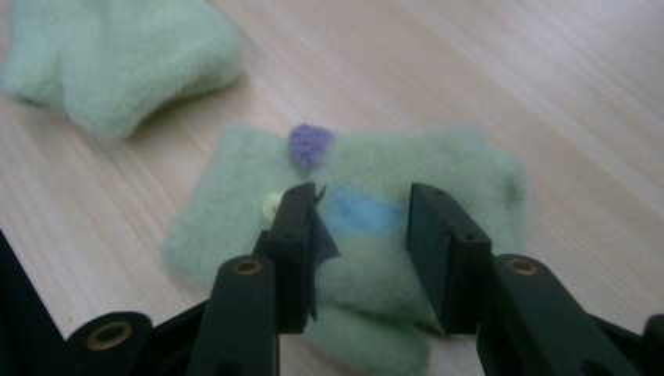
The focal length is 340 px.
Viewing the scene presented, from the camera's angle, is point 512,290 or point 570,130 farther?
point 570,130

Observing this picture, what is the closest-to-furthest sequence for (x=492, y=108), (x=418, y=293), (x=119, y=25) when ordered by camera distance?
1. (x=418, y=293)
2. (x=119, y=25)
3. (x=492, y=108)

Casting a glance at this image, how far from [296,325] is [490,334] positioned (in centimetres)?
3.9

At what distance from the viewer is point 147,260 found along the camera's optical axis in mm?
123

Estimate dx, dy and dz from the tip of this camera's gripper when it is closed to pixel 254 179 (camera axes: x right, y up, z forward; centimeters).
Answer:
(-3.5, 0.9, 0.2)

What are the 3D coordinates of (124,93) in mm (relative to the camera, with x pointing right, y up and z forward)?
(-73, 34, 120)

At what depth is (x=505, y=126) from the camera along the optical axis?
145mm

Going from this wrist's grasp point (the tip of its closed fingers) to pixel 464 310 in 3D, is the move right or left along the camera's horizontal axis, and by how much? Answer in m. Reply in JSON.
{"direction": "right", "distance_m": 0.019}

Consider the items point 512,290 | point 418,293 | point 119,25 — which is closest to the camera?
point 512,290

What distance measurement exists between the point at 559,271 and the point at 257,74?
14.6 centimetres

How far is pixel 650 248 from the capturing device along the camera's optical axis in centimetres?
12.6

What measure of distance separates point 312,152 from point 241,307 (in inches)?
2.40

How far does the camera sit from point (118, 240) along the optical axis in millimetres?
125

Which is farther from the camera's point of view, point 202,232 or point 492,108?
point 492,108

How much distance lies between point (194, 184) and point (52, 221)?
54 millimetres

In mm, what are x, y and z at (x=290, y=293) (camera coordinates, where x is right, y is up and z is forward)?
(-8, -22, 70)

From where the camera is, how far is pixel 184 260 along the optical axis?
114 millimetres

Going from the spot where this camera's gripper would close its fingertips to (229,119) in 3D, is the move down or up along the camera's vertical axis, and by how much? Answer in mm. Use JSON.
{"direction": "up", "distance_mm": 36}

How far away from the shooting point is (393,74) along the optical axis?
0.15 meters

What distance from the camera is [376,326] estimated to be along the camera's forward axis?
0.09 m

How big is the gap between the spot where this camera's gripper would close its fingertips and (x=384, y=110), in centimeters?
5.5

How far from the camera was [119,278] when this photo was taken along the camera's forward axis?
0.394 feet

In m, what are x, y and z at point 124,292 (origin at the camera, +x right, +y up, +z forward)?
(-0.072, -0.036, 0.118)

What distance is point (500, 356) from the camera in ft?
0.21

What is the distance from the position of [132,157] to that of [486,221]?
13.4 cm

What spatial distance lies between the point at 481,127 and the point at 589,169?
0.05 meters
